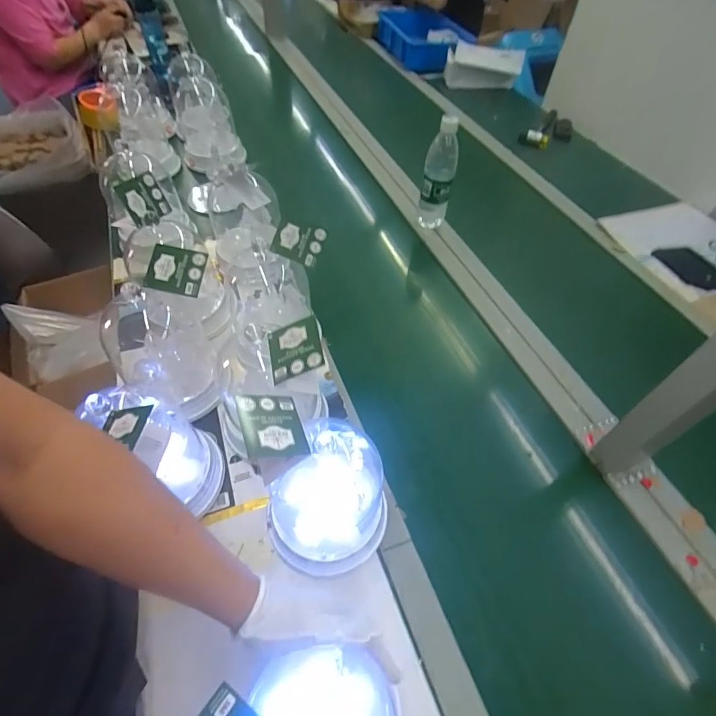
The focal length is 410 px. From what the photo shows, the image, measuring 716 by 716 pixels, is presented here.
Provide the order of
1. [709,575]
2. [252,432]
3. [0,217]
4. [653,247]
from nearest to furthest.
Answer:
[252,432] < [709,575] < [653,247] < [0,217]

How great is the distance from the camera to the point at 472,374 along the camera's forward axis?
4.131 ft

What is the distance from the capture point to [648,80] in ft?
4.421

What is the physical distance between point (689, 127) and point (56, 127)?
2227 millimetres

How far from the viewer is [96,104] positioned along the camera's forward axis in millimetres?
1073

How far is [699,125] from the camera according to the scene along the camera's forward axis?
1.431 metres

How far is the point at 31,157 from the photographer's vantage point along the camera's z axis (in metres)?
1.434

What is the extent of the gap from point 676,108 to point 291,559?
1843mm

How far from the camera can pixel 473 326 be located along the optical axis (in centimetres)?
118.6

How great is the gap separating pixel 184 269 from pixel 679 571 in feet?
2.444

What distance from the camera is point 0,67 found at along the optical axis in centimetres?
158.3

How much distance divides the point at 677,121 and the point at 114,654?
2020 mm

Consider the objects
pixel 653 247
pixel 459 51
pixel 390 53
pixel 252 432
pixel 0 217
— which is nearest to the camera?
pixel 252 432

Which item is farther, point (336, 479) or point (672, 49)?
point (672, 49)

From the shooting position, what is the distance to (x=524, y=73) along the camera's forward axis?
1.481 m

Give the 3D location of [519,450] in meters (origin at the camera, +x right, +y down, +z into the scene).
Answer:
(0.479, 0.275, 1.225)

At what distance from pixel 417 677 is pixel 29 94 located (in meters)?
2.248

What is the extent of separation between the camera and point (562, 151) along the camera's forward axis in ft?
4.210

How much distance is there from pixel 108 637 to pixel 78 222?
1316mm

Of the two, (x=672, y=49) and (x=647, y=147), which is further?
(x=647, y=147)

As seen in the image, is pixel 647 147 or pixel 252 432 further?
pixel 647 147

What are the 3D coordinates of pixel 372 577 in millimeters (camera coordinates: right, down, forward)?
(17, 272, 509)

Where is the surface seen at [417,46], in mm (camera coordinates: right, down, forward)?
(238, -1241, 1639)
